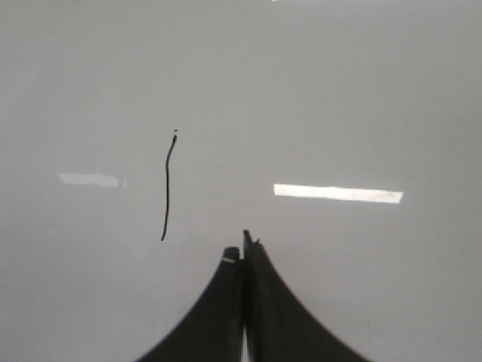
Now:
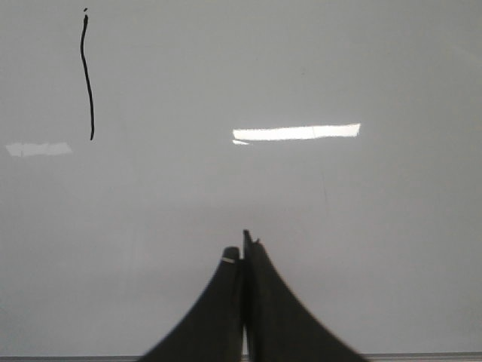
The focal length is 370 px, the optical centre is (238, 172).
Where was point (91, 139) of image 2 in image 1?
[162, 240]
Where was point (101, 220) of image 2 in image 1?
[158, 315]
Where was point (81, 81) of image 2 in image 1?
[162, 189]
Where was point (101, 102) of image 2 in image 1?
[175, 209]
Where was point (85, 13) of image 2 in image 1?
[175, 134]
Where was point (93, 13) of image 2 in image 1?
[180, 134]
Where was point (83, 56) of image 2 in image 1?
[167, 168]
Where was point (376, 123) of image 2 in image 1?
[424, 267]
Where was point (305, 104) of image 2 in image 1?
[357, 238]
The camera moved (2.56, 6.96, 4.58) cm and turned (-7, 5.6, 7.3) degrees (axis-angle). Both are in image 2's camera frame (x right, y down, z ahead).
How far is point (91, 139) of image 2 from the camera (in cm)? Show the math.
Same point in image 1: (162, 240)
Lens distortion: small
Corrected for the turn = (162, 240) rotated by (7, -5.6, -7.3) degrees = (132, 207)
Shift in y = 207 − 139 = 68 px
Pixels from centre = 207 − 172 = 35 px
Depth = (focal length × move down − pixels from centre × move ahead) ÷ shift = (370 × 6.96 − 35 × 4.58) ÷ 68 = (2575.2 − 160.3) ÷ 68 = 2414.9 ÷ 68 = 35.5 cm
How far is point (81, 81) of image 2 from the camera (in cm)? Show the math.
Same point in image 1: (162, 189)
Lens distortion: small
Corrected for the turn = (162, 189) rotated by (7, -5.6, -7.3) degrees = (123, 156)
Shift in y = 156 − 81 = 75 px
Pixels from centre = 156 − 172 = -16 px
Depth = (focal length × move down − pixels from centre × move ahead) ÷ shift = (370 × 6.96 − (-16) × 4.58) ÷ 75 = (2575.2 − (-73.28)) ÷ 75 = 2648.48 ÷ 75 = 35.3 cm
